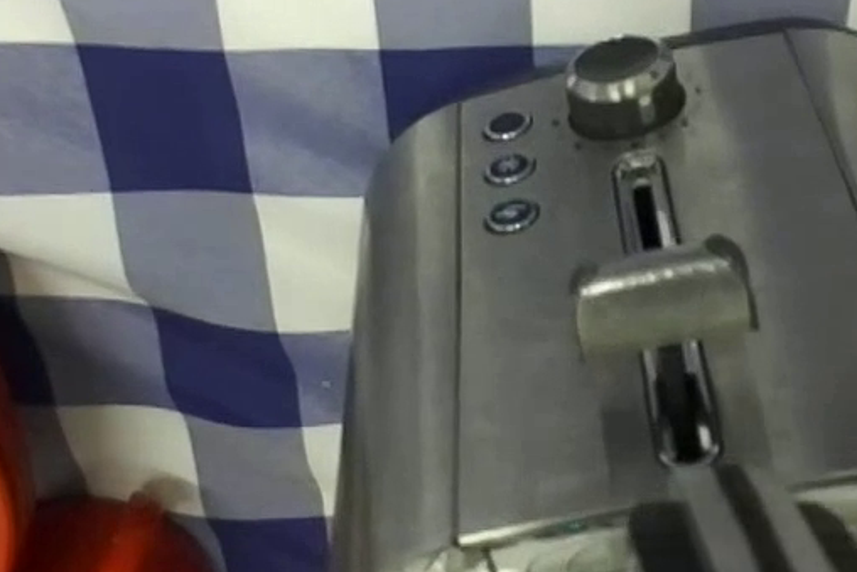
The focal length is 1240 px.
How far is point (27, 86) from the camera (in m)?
0.334
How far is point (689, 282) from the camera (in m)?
0.201
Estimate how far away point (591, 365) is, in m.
0.220
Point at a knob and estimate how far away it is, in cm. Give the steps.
Position in the image: (625, 95)
Endpoints: (566, 102), (674, 75)
Span in pixels = √((674 − 566)² + (102 − 75)²) = 111 px
Physical span ≈ 2.4 cm
Distance from the camera = focal length × physical span ÷ span in pixels = 1240 × 2.4 ÷ 111 = 26.8 cm
